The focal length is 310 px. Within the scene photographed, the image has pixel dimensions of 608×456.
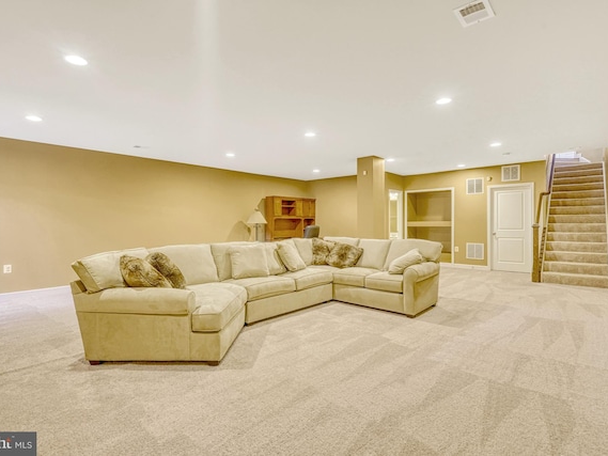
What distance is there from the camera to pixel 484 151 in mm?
5608

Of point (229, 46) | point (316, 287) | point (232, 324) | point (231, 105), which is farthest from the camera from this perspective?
point (316, 287)

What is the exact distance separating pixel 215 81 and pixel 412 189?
22.4 feet

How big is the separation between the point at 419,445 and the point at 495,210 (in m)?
7.02

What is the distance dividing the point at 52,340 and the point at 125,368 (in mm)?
1213

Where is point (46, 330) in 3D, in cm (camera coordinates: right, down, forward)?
(-274, 109, 329)

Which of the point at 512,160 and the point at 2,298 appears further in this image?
the point at 512,160

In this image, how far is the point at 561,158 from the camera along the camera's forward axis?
856 centimetres

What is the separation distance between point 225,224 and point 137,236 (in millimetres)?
1986

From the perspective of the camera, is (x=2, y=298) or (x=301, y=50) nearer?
(x=301, y=50)

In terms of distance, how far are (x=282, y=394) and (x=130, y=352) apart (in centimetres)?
134

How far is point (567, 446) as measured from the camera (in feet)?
5.08

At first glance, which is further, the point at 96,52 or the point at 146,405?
the point at 96,52

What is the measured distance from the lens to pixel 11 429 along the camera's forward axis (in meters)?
1.71

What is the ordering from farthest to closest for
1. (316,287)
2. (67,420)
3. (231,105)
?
(316,287), (231,105), (67,420)

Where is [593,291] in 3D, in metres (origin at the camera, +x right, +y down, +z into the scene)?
(4.63, 1.01, 4.92)

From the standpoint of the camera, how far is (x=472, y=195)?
7.47m

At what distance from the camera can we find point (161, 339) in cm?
247

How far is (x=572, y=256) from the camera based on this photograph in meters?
5.74

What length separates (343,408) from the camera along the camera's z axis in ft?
6.17

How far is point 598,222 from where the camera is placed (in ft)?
19.5

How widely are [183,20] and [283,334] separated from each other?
273cm

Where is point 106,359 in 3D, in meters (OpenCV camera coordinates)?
(-1.60, 1.06, 2.49)
